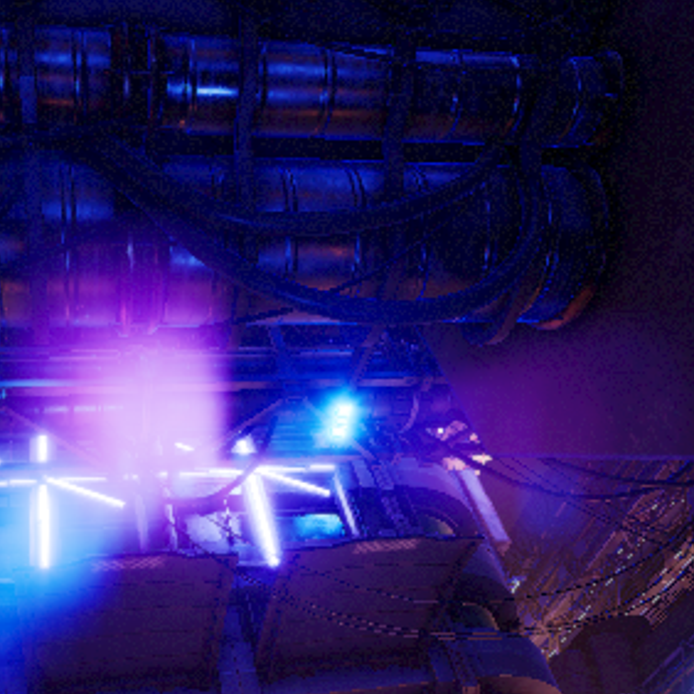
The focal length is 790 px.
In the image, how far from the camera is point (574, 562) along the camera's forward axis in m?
75.7

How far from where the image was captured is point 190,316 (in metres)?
8.09

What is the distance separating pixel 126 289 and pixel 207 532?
1387 cm

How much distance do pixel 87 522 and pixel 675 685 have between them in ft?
122

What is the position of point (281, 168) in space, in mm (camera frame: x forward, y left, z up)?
(8264, 722, 1732)

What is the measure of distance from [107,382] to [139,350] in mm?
1117

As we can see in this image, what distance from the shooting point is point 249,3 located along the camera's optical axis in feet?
24.7

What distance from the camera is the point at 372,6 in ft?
28.4

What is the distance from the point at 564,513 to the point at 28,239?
240ft

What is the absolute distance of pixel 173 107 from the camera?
24.8ft

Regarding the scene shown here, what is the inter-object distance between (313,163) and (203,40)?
63.0 inches

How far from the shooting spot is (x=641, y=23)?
8958 millimetres

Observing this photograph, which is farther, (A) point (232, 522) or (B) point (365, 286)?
(A) point (232, 522)

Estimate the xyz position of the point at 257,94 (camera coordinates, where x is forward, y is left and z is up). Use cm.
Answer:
(778, 91, 230)

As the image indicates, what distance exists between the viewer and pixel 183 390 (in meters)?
13.1

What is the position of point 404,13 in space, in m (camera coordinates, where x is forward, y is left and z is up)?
(8.05, -0.44, 3.00)

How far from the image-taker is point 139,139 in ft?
28.3

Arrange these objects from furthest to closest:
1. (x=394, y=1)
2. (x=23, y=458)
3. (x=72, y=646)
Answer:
(x=23, y=458)
(x=72, y=646)
(x=394, y=1)

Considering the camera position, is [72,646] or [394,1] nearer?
[394,1]

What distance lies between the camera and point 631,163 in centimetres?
897

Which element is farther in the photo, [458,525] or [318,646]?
[458,525]

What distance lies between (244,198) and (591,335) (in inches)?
166

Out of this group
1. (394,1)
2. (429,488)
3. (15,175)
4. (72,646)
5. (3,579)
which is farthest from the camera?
(429,488)
